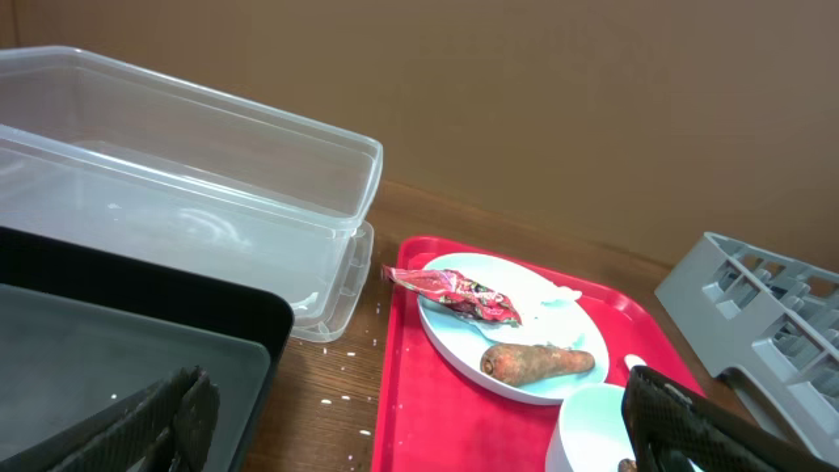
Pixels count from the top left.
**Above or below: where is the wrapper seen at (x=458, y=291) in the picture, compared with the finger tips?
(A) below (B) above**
B

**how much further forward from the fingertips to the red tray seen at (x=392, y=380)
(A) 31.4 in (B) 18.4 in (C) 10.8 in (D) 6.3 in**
D

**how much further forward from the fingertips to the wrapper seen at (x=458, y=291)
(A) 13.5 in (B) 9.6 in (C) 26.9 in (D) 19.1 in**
B

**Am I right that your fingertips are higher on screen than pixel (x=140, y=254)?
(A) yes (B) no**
B

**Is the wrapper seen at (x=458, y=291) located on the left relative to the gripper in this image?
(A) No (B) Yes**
A

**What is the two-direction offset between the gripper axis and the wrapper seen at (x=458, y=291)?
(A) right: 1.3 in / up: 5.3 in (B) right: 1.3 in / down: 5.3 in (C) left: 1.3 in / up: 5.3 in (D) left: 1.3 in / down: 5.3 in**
B

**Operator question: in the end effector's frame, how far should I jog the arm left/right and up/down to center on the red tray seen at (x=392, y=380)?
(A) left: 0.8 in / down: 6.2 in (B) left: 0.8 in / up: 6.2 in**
A

